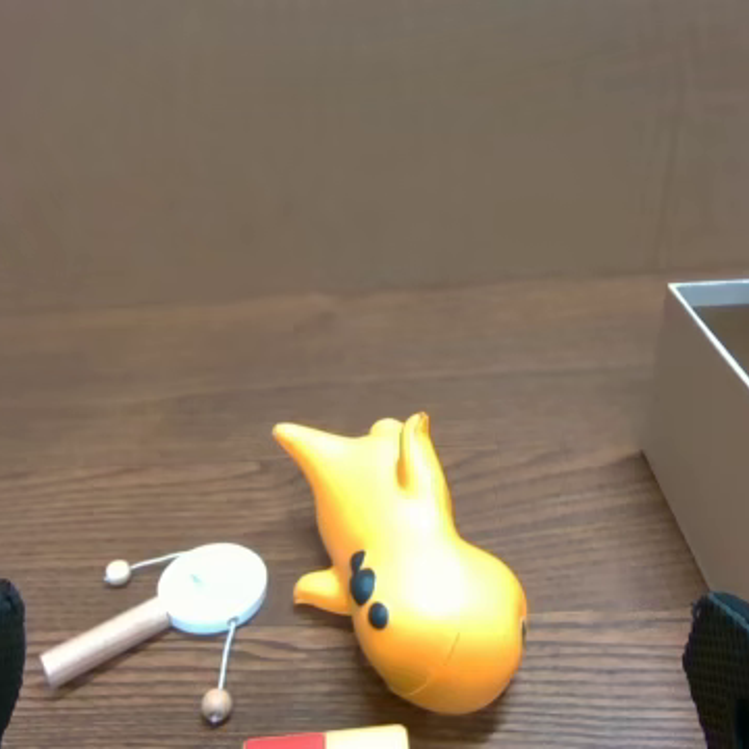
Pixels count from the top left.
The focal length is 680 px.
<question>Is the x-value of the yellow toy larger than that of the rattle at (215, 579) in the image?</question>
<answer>yes</answer>
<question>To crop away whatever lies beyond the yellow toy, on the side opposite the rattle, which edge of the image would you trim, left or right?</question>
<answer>right</answer>
